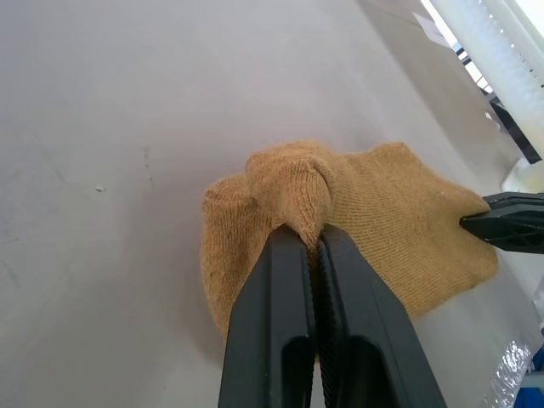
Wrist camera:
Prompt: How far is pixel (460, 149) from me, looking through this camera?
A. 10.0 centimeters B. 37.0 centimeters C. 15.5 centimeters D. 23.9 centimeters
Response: B.

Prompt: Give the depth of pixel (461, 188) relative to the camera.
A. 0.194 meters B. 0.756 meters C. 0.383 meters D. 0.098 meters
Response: A.

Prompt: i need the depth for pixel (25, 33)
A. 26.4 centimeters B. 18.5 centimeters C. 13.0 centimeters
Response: C.

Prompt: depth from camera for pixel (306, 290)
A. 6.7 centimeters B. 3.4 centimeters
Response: A.

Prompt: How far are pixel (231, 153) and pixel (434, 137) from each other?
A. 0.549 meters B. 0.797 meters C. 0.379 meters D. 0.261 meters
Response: D.

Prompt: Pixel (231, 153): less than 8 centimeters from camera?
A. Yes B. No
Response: B.

